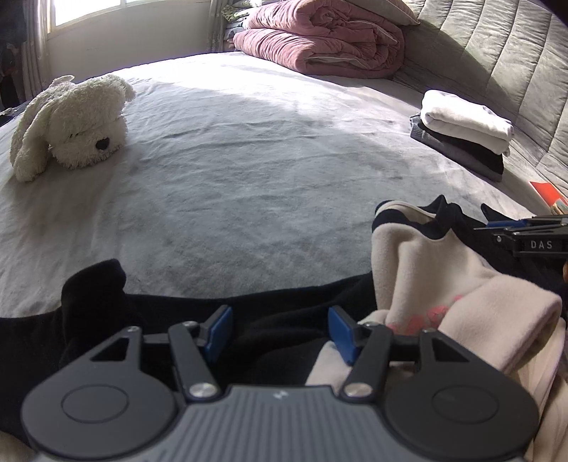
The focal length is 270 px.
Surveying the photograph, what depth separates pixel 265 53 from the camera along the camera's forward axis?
0.82 metres

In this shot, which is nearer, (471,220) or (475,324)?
(475,324)

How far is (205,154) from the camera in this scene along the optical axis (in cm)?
29.4

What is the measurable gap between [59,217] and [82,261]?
87 millimetres

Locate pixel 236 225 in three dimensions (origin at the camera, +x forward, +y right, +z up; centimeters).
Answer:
(21.8, -3.6, 2.1)

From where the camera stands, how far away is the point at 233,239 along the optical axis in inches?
8.12

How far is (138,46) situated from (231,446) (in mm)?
2493

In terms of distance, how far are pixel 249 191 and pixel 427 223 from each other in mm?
169

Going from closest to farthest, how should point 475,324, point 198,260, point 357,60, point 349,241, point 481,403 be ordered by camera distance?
point 481,403, point 475,324, point 198,260, point 349,241, point 357,60

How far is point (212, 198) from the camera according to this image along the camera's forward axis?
23.9 cm

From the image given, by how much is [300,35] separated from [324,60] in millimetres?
127

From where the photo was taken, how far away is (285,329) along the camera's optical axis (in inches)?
5.69

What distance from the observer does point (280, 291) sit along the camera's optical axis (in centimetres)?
17.1

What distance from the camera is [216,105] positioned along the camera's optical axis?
1.396ft

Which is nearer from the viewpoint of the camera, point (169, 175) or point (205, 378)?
point (205, 378)

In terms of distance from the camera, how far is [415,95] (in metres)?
0.70

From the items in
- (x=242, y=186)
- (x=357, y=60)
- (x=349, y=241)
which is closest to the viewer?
(x=349, y=241)

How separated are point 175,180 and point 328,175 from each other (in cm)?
16.5

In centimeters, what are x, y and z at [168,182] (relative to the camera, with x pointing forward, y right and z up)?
(25.2, -11.5, 7.0)

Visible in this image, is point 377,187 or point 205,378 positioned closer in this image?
point 205,378

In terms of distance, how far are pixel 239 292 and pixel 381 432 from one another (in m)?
0.14

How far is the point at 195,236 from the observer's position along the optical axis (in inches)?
8.03

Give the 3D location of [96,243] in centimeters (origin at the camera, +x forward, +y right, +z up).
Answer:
(18.7, -15.5, 0.6)
